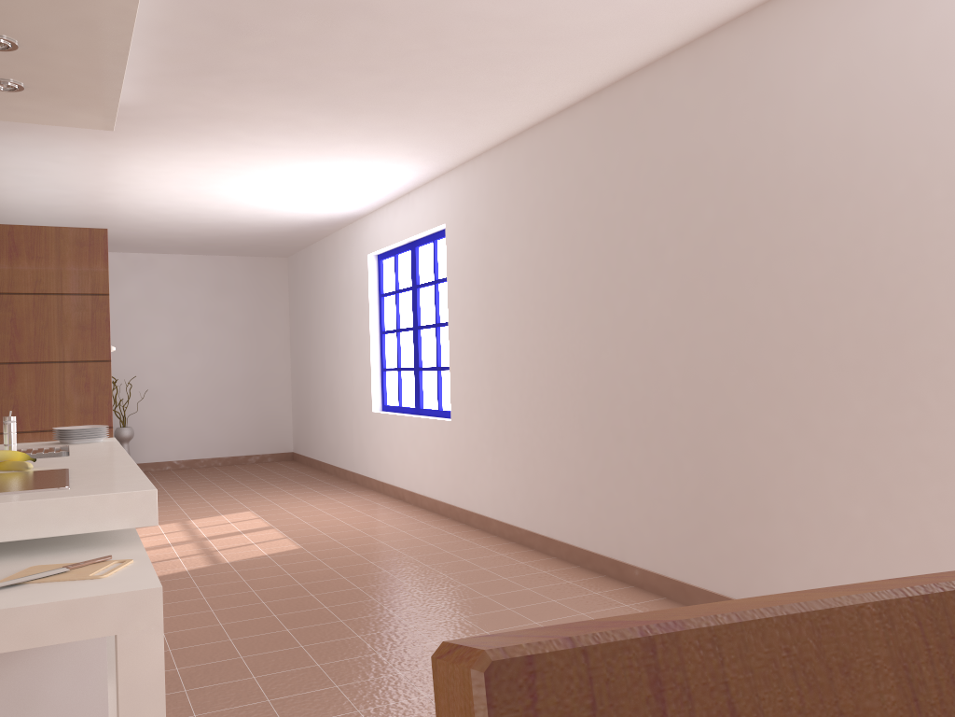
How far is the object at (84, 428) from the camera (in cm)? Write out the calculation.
Edge pixels: (53, 428), (108, 428)
Real span ~ 26.4 cm
Apparent span = 108 - 53 = 55 px
Focal length ~ 830 px
Depth = focal length * real span / apparent span = 830 * 26.4 / 55 = 398.4 cm
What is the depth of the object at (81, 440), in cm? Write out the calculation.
Edge pixels: (54, 441), (105, 439)
Real span ~ 24.5 cm
Apparent span = sqrt((105 - 54)**2 + (441 - 439)**2) = 51 px
Depth = focal length * real span / apparent span = 830 * 24.5 / 51 = 398.7 cm
